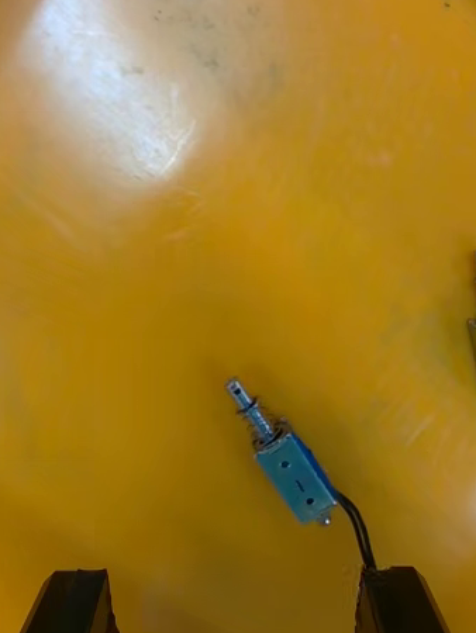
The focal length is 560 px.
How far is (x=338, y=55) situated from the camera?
16.4 cm

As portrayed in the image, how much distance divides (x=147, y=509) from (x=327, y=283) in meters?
0.097

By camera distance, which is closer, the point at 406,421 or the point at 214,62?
the point at 214,62

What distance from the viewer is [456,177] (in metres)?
0.174

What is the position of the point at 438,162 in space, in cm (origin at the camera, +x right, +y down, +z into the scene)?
(6.2, -4.8, 17.2)

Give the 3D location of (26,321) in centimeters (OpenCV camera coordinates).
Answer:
(-6.5, 0.2, 17.0)

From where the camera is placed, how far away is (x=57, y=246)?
16.7cm

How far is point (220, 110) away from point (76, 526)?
14.2 centimetres

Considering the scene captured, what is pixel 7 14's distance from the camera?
15.4cm

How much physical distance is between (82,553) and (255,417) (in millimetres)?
77

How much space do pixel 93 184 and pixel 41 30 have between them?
0.044m

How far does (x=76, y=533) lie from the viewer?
185mm

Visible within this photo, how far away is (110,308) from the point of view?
172mm

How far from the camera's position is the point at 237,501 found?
0.188 m

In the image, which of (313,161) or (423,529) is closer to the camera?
(313,161)

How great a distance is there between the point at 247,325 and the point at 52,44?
0.099m

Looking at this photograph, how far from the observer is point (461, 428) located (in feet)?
0.623

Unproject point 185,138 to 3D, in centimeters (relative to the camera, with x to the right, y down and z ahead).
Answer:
(-1.6, -5.3, 16.4)

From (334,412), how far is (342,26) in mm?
120

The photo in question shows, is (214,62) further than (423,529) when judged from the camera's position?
No

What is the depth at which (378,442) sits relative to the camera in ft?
0.618
